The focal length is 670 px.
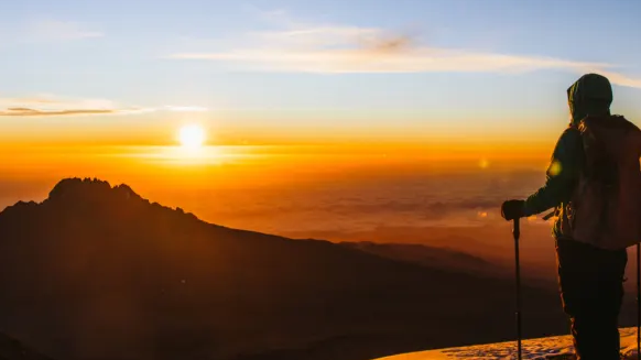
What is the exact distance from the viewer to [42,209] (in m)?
49.6

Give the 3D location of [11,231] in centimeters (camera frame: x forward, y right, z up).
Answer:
(4846, -2182, -364)

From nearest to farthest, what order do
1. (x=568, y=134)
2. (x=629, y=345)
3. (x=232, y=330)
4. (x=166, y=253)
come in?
1. (x=568, y=134)
2. (x=629, y=345)
3. (x=232, y=330)
4. (x=166, y=253)

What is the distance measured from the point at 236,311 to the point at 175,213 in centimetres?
1313

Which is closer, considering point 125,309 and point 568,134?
point 568,134

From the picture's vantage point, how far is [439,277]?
5012cm

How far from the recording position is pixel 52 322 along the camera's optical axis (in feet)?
131

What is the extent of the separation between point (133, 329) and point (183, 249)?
10.5 meters

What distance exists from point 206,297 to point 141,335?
20.4 feet

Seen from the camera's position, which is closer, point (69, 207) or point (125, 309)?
point (125, 309)

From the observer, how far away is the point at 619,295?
18.7 feet

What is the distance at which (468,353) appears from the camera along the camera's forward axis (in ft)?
39.5

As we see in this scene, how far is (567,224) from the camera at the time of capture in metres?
5.57

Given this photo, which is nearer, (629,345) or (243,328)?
(629,345)

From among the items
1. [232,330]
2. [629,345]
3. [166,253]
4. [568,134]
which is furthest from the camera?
[166,253]

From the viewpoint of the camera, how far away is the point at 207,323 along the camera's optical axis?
1548 inches

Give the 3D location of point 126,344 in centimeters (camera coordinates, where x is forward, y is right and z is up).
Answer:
(3614, -1025, -867)

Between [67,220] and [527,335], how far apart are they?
32.2m

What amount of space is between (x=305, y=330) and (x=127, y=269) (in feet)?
45.5

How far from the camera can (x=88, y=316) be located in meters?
40.3

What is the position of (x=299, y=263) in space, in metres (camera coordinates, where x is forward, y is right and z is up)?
(48.44, -1.51, -6.04)

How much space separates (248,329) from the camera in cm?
3820

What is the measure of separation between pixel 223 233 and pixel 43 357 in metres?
33.1
